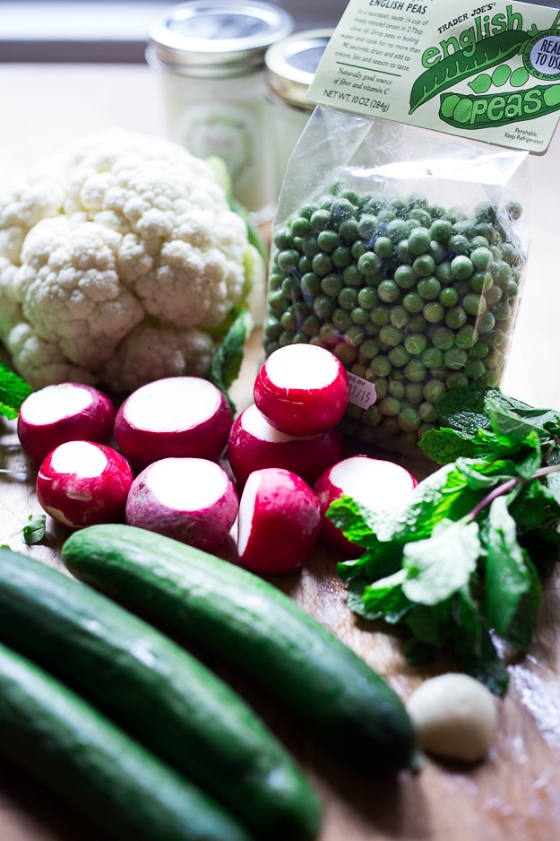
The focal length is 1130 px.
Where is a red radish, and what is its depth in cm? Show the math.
Location: (280, 448)
Endpoints: (228, 443), (341, 455)
Apparent span = √((341 − 228)² + (455 − 443)²) = 114 px
Physical span ≈ 4.5 cm
Depth = focal length × physical span ÷ apparent span = 1130 × 4.5 ÷ 114 = 44.6 cm
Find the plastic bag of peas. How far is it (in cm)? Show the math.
Location: (398, 264)
Endpoints: (387, 122), (409, 447)
Apparent span = √((409 − 387)² + (447 − 122)²) = 326 px
Physical span ≈ 13.0 cm
Depth = focal length × physical span ÷ apparent span = 1130 × 13.0 ÷ 326 = 45.1 cm
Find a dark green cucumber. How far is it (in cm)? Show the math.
Location: (250, 637)
Endpoints: (83, 529), (414, 744)
Apparent span = √((414 − 83)² + (744 − 529)²) = 395 px
Physical span ≈ 13.0 cm
Depth = focal length × physical span ÷ apparent span = 1130 × 13.0 ÷ 395 = 37.2 cm
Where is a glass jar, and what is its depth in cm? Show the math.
Location: (291, 90)
Endpoints: (277, 192), (302, 32)
Apparent span = √((302 − 277)² + (192 − 32)²) = 162 px
Physical span ≈ 7.8 cm
Depth = focal length × physical span ÷ apparent span = 1130 × 7.8 ÷ 162 = 54.4 cm
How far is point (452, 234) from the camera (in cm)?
43.3
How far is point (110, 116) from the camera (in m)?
0.70
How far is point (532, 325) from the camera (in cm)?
54.4
